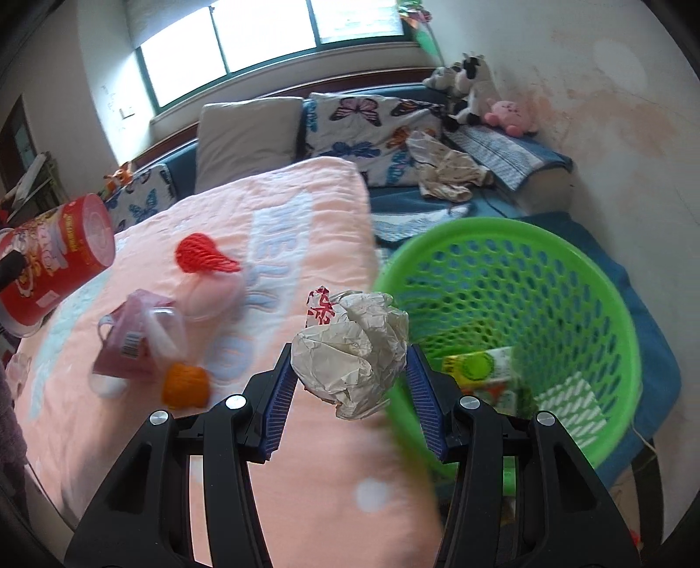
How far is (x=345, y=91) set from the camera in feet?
3.908

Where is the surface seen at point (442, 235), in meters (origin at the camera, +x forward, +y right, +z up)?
(0.258, 0.090, 0.047)

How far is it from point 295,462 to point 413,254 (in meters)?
0.198

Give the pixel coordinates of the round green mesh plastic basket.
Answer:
[613, 306]

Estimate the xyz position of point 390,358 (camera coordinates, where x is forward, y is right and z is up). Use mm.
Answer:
(109, 16, -32)

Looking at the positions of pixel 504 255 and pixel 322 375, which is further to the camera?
pixel 504 255

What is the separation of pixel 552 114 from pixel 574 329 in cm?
88.0

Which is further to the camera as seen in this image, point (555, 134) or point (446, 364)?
point (555, 134)

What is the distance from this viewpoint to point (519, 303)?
31.0 cm

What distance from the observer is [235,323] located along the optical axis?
249 millimetres

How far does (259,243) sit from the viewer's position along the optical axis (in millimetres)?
338

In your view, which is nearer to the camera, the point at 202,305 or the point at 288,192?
the point at 202,305

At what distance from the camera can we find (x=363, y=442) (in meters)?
0.153

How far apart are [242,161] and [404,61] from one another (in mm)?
1366

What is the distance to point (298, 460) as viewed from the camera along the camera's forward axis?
15.1cm

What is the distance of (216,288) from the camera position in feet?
0.949

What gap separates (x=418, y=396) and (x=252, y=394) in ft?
0.197

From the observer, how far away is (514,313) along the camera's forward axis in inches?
12.74
